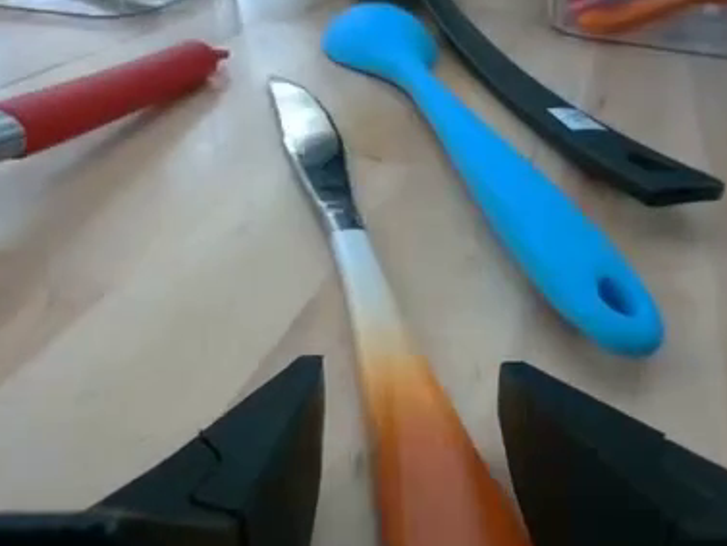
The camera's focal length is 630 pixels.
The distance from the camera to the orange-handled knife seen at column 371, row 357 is 11.5 cm.
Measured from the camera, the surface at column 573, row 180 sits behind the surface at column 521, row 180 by 3.0 cm.
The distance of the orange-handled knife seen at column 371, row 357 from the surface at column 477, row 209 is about 7.0 cm.
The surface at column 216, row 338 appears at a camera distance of 12.6 cm.
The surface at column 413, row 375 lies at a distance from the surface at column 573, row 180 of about 10.1 cm.
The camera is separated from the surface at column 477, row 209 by 16.9 cm.
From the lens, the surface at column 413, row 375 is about 11.0 cm away.
